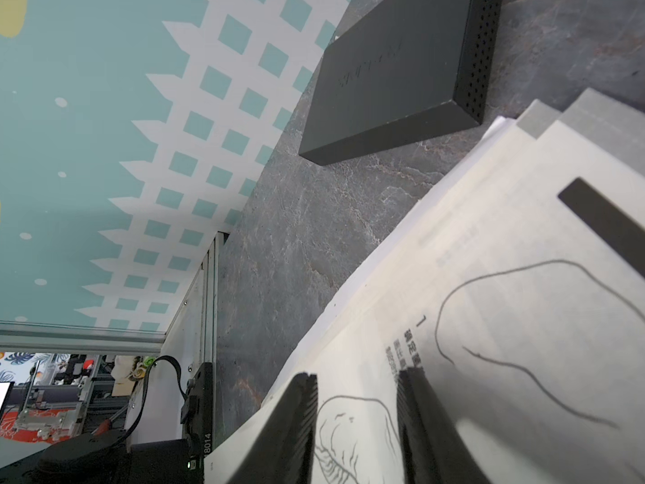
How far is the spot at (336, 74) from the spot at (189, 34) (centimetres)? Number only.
22.0

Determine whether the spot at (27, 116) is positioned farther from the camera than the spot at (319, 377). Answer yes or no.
yes

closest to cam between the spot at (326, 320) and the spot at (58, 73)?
spot at (326, 320)

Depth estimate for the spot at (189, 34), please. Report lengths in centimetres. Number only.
35.1

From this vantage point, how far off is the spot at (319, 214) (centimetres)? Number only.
25.8

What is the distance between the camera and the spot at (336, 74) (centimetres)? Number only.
23.7

